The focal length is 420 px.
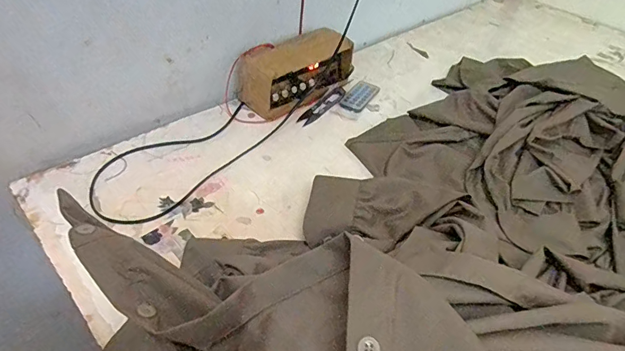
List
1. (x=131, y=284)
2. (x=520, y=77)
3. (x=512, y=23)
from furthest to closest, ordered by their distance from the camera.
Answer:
(x=512, y=23), (x=520, y=77), (x=131, y=284)

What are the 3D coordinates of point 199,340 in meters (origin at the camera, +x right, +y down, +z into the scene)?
(-0.071, 0.104, 0.267)

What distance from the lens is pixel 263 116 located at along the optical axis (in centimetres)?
62.1

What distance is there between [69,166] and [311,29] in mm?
410

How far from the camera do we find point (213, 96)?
0.634 m

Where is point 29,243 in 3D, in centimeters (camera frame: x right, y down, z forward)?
(-38.2, 9.2, 57.1)

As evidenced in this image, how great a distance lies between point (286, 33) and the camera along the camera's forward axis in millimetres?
666

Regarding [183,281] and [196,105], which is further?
[196,105]

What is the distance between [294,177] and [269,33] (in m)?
0.242

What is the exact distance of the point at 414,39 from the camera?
85.5 centimetres

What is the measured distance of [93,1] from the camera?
18.23 inches

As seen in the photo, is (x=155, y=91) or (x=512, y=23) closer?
(x=155, y=91)

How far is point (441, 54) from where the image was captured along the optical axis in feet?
2.689

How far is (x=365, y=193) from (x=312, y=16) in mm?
360

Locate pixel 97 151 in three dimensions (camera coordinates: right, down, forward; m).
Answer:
(-0.277, -0.031, 0.546)

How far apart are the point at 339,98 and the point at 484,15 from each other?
0.535 meters

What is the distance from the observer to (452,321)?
0.268 m

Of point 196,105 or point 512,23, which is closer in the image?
point 196,105

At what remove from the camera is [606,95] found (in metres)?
0.596

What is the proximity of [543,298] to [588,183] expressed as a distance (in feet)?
0.982

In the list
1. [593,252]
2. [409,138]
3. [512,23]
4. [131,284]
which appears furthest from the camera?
[512,23]

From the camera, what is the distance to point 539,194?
49.9 centimetres

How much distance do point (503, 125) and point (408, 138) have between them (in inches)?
4.82
